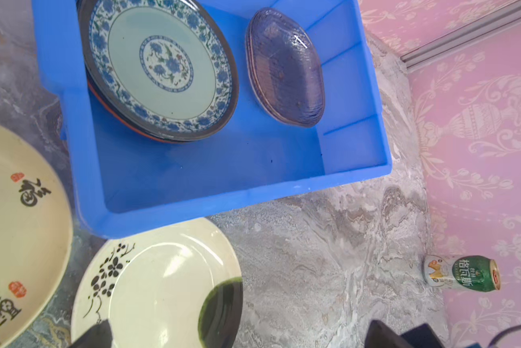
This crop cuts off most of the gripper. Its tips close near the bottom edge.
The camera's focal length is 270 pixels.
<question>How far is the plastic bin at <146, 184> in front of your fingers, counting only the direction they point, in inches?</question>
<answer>6.3</answer>
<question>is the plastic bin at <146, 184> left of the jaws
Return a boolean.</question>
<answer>true</answer>
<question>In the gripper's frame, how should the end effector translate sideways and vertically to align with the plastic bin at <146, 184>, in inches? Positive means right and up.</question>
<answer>-3.2, -1.0</answer>
